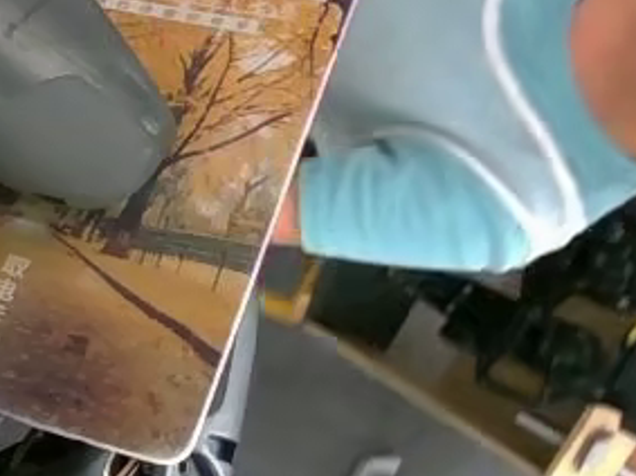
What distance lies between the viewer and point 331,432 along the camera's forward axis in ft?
10.415

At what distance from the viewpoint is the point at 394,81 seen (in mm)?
742

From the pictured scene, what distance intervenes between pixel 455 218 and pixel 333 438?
101.09 inches

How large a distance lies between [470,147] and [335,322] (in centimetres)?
215.9

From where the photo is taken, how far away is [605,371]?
1.872 m

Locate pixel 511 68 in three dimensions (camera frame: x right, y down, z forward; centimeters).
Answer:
(12.7, -11.4, 70.5)

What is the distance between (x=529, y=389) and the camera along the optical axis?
199.2cm

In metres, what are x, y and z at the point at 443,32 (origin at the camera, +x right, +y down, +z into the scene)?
(0.084, -0.143, 0.721)

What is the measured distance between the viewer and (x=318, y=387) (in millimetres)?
2961

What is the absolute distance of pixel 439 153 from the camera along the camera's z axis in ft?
2.364

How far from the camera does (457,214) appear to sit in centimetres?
72.2

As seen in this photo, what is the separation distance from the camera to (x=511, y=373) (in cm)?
201.4

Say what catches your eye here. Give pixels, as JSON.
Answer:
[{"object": "room key", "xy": [113, 306]}]
